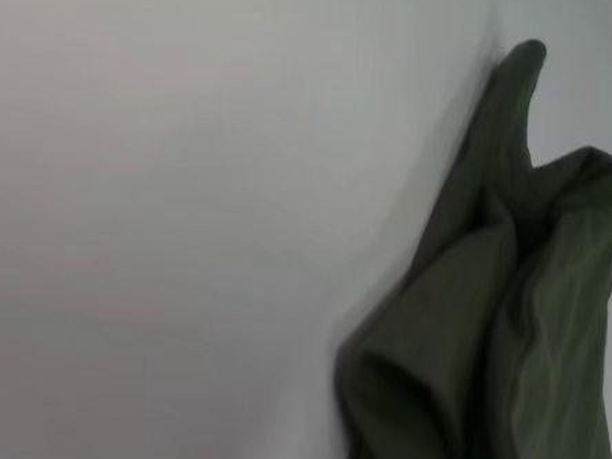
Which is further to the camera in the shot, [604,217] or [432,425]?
[604,217]

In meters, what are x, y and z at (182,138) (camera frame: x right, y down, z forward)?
(-0.019, -0.014, 0.130)

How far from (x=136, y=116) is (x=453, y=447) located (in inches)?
4.92

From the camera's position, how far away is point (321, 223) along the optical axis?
172 millimetres

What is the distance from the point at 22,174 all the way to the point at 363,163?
9.9 cm

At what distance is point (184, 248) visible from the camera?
13.0 cm

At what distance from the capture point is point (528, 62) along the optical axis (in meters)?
0.29

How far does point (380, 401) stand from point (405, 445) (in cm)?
1.3

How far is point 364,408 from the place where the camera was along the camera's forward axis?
185mm

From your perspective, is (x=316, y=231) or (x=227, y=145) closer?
(x=227, y=145)

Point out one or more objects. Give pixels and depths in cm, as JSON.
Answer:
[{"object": "shirt", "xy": [510, 369], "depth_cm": 22.2}]

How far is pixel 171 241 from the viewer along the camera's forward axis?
127mm

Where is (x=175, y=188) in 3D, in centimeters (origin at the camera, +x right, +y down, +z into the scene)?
(-2.0, -0.6, 12.9)

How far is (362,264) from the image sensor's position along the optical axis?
189 millimetres

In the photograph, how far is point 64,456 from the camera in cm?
10.8

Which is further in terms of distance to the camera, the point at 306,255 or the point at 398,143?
the point at 398,143

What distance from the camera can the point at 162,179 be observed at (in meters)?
0.13

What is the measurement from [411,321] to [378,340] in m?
0.02
